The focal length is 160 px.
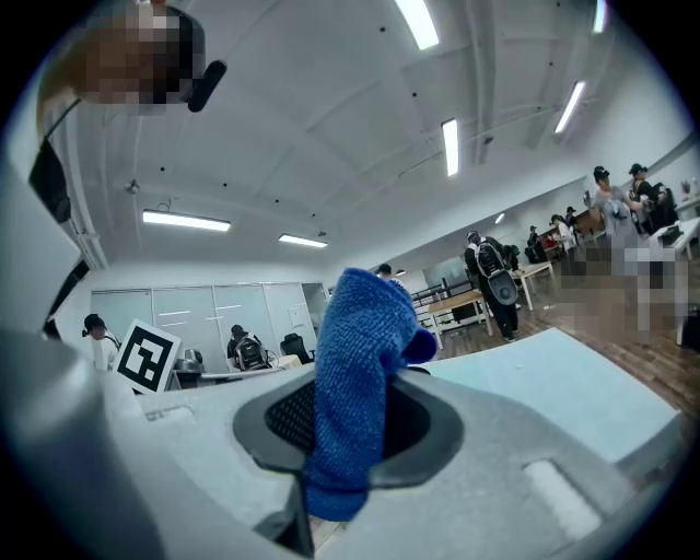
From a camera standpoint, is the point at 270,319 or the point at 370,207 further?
the point at 370,207

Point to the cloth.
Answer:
[359, 385]

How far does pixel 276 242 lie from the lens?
12.979ft

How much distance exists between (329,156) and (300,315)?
3.376m

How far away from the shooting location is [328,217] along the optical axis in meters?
3.986

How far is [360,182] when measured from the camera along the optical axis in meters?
3.132

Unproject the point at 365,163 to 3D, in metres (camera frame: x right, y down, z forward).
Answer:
(0.264, -2.195, 2.689)

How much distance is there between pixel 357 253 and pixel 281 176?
279.5 centimetres

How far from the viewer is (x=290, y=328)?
349.8 cm

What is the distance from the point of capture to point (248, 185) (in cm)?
231.8

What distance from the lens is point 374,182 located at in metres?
3.211

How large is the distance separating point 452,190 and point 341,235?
3194 millimetres

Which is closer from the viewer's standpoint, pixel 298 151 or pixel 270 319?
pixel 298 151

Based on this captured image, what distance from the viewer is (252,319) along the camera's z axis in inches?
114.22

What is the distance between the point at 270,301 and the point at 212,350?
5.005 ft

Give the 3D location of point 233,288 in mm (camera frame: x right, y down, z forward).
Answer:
(-2299, 142, 2802)

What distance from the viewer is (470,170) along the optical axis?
9.527ft

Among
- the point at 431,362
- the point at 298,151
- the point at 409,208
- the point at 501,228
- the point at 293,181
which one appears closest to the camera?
the point at 431,362
